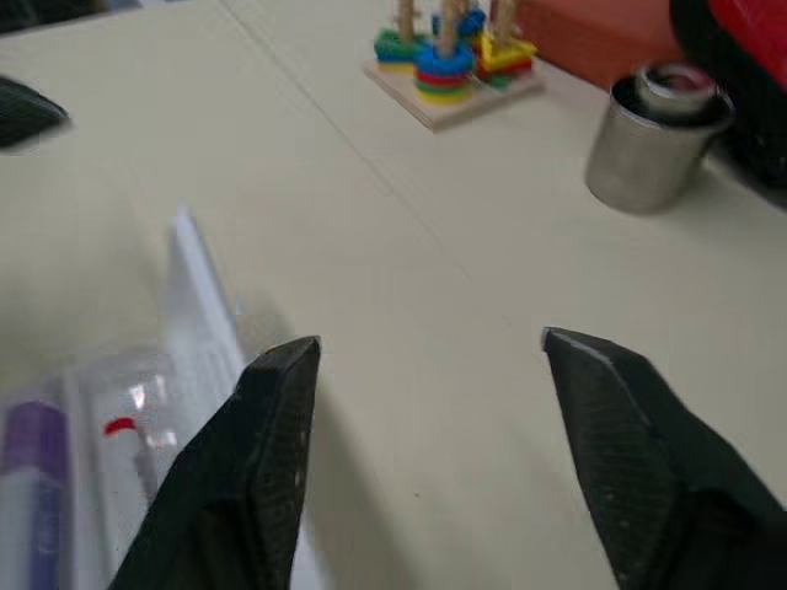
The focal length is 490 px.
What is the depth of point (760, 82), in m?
0.305
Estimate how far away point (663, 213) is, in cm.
35.2
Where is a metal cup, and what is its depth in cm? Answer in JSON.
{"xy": [652, 140], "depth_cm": 30.9}
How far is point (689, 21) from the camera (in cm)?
33.5
